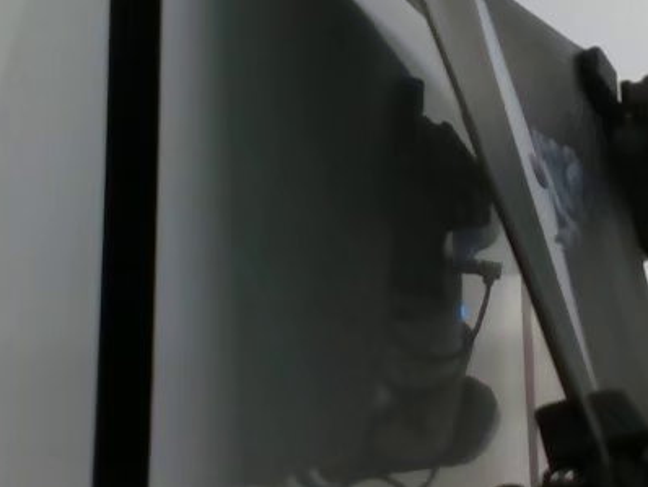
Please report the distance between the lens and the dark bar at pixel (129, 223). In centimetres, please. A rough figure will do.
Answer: Approx. 19 centimetres
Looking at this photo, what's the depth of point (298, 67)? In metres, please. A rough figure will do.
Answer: Approx. 0.26 metres
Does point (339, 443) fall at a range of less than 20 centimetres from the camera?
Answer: No
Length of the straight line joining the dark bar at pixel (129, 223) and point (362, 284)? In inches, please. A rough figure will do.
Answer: Approx. 4 inches
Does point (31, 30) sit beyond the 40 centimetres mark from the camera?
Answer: No
